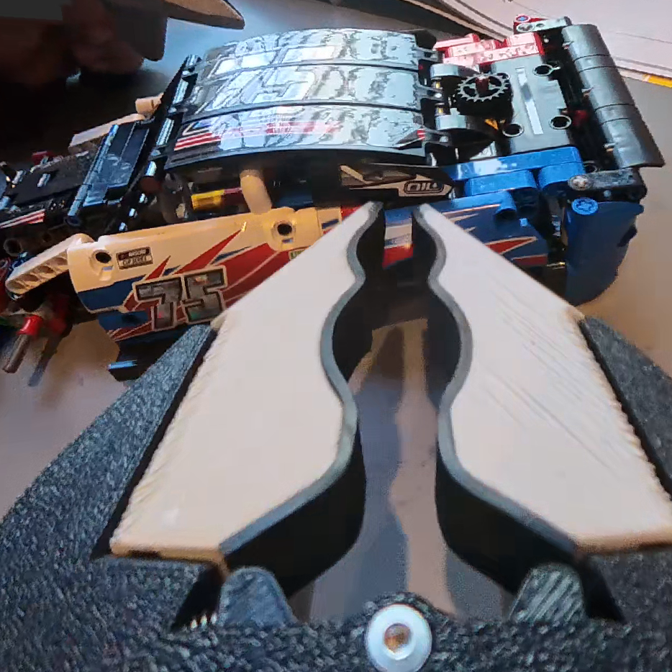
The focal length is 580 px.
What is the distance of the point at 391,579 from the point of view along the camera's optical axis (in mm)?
171

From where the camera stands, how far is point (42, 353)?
25.8cm

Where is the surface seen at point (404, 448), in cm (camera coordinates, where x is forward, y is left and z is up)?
(19.0, -2.3, -3.5)

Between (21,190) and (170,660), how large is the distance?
0.775ft

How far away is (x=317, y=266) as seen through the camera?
111mm

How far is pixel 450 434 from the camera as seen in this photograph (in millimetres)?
77

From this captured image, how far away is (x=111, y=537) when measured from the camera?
0.070m

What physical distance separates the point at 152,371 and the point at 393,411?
0.388ft

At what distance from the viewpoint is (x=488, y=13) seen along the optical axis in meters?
0.299

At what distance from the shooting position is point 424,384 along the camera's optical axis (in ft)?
0.656

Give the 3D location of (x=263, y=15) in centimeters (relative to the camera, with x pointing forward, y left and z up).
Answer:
(38.1, 4.8, 21.9)

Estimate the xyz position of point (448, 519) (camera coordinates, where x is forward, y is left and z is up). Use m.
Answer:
(0.078, -0.015, -0.024)

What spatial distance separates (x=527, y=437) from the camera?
75 mm

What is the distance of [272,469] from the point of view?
75 mm
